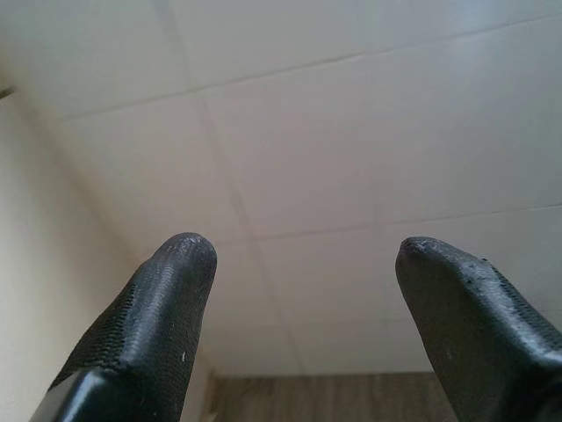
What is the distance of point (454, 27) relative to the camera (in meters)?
0.350

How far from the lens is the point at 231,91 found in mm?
416

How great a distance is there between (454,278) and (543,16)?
39.3 centimetres

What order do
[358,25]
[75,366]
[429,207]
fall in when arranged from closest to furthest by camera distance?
[75,366], [358,25], [429,207]

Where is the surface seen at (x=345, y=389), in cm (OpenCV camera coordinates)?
(14.1, 40.6, 81.2)

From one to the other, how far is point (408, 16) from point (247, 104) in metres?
0.193

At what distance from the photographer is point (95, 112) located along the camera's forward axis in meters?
0.451

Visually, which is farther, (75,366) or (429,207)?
(429,207)

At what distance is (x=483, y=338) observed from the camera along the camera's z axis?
63mm

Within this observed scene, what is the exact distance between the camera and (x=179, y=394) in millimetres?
69

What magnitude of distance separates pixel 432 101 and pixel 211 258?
0.379 meters

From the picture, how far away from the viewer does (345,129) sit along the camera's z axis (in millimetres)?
432

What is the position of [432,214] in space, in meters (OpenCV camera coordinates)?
(0.211, 0.004, 0.506)

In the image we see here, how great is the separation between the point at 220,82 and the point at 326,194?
0.665 feet

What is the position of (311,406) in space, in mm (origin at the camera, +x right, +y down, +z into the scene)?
(62, 437, 801)

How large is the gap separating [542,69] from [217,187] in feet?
1.330

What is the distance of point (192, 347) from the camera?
0.079 m

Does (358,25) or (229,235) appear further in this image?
(229,235)

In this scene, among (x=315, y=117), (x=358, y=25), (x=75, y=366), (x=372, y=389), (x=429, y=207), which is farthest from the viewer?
(x=372, y=389)

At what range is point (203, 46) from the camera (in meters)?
0.386

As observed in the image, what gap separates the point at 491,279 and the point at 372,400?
2.763 ft

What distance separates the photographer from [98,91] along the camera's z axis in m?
0.433

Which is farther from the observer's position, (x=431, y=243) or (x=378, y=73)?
(x=378, y=73)
